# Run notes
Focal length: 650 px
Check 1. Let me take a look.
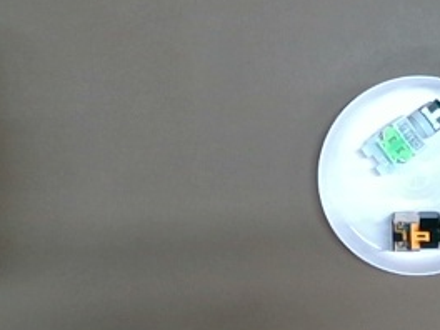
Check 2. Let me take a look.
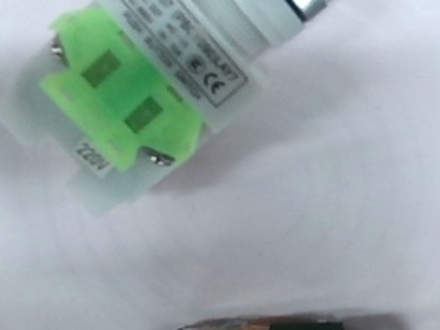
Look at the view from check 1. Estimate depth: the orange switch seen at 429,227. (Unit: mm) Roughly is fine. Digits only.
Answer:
562
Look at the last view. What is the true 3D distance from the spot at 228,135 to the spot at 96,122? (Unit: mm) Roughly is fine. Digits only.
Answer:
38
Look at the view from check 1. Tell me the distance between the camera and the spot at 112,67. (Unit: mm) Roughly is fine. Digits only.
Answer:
632
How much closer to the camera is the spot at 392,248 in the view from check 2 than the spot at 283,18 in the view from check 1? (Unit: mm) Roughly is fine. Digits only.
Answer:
441
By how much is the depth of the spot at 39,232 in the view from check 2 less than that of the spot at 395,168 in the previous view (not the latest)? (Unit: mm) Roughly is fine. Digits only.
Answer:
420
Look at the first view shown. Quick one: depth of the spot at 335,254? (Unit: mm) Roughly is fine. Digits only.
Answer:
607
